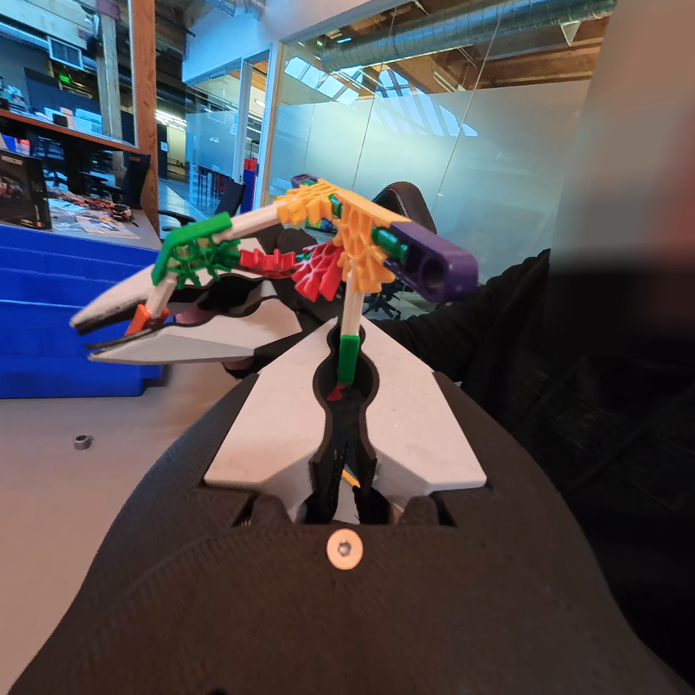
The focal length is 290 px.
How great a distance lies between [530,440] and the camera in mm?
338

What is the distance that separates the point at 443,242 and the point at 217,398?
32.4cm

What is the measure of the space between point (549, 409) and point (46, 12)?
7655 mm

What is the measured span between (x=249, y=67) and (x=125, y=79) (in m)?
2.36

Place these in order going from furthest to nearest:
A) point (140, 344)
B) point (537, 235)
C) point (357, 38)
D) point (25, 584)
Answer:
point (357, 38) → point (537, 235) → point (25, 584) → point (140, 344)

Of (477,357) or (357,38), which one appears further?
(357,38)

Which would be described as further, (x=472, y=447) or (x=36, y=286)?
(x=36, y=286)

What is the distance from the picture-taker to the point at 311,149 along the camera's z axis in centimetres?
305.7

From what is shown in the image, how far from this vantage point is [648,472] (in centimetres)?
25.5

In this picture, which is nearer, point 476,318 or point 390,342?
point 390,342

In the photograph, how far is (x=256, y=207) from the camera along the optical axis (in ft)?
13.03

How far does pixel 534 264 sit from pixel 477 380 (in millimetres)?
167

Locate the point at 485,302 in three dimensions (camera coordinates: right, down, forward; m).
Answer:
(0.194, -0.064, 0.410)

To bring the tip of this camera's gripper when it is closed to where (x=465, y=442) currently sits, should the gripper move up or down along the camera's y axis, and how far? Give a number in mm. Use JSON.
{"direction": "down", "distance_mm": 39}

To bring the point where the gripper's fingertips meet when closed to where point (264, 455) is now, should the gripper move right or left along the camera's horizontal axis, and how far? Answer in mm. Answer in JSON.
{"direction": "left", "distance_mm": 20}

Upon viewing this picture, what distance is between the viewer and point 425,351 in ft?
1.41

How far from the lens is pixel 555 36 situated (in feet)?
7.23

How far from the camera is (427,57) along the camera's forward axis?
323.3cm

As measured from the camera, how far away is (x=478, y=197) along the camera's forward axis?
77.35 inches

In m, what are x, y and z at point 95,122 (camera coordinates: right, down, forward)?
(-3.921, -3.498, 4.542)

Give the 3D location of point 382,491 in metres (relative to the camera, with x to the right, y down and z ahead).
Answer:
(0.009, 0.036, 0.072)

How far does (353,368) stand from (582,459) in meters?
0.32

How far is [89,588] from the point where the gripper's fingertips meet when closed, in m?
0.12

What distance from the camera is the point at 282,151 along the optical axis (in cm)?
346.8

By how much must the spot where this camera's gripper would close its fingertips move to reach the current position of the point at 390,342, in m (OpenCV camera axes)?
(0.016, 0.014, -0.042)

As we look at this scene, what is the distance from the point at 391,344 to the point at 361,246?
3.9 centimetres

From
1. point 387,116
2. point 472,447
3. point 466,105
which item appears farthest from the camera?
point 387,116
